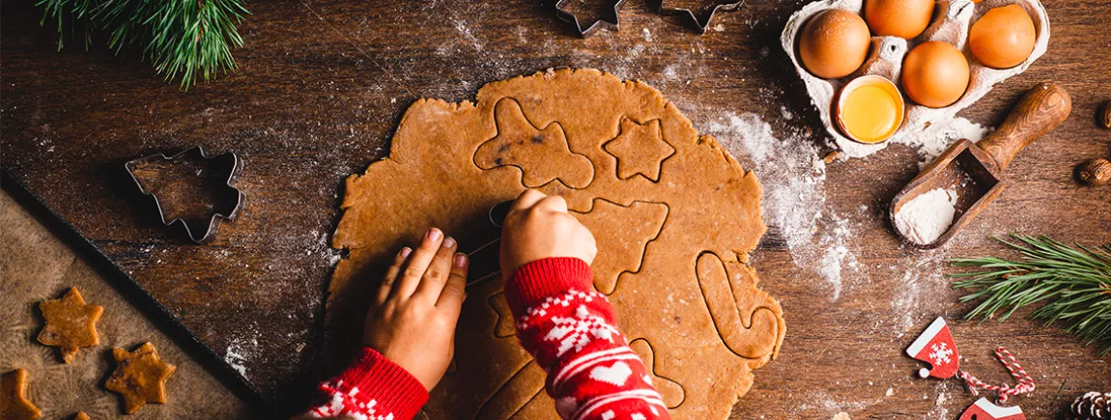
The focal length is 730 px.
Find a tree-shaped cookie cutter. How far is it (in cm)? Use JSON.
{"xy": [223, 191], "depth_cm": 50.7}
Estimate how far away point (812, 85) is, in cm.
49.1
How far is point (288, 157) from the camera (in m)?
0.510
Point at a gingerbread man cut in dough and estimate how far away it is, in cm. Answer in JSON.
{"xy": [532, 150], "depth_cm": 50.0}
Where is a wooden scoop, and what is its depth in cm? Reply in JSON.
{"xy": [984, 159], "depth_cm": 48.8}
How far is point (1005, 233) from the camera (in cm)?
51.5
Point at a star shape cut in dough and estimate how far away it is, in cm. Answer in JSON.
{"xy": [69, 323], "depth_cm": 51.0}
